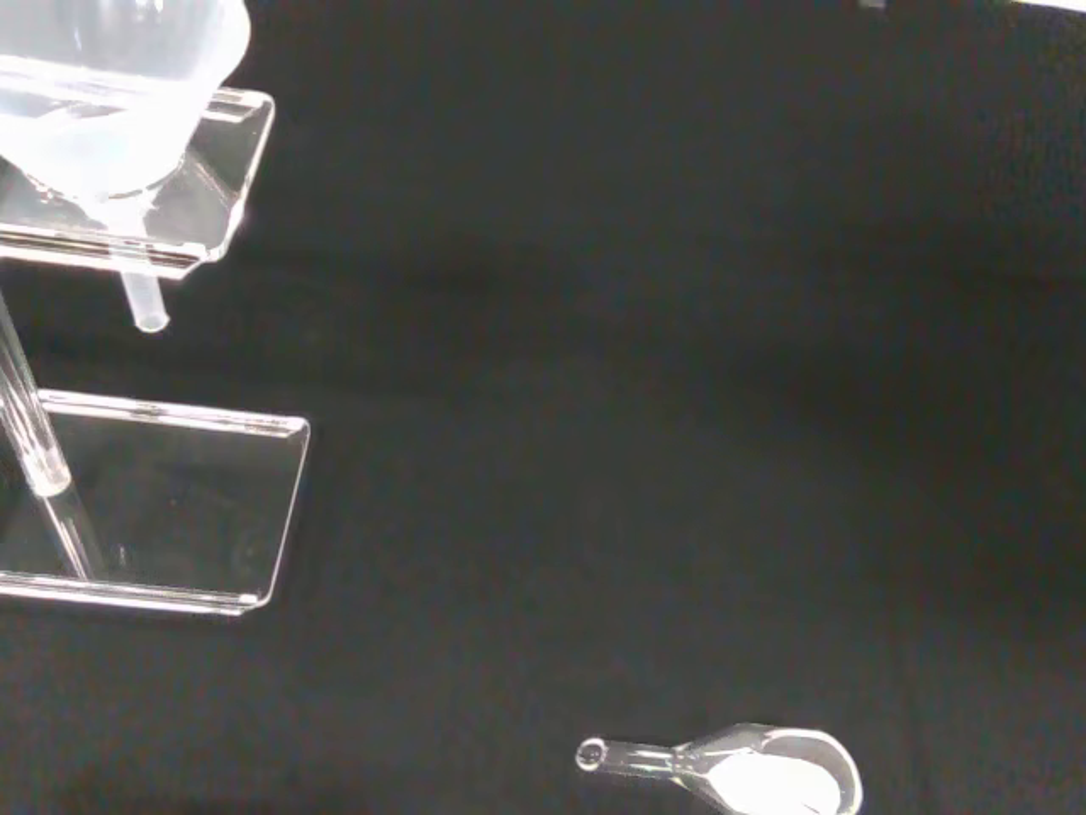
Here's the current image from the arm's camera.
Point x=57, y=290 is 0.0cm above the tabletop.
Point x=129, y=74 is 20.0cm above the tabletop.
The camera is 38.7cm above the tabletop.
